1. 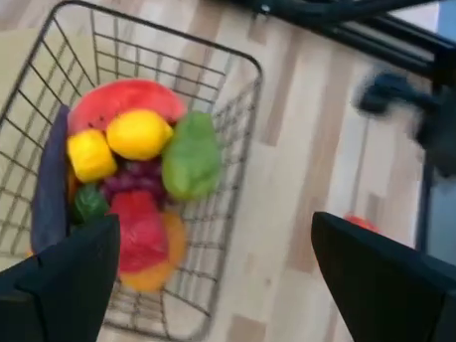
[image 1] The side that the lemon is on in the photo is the left.
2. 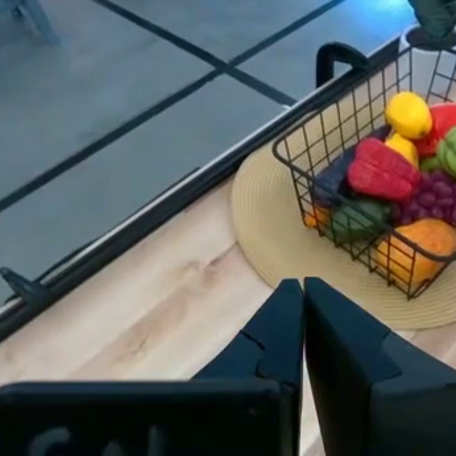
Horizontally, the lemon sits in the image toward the right.
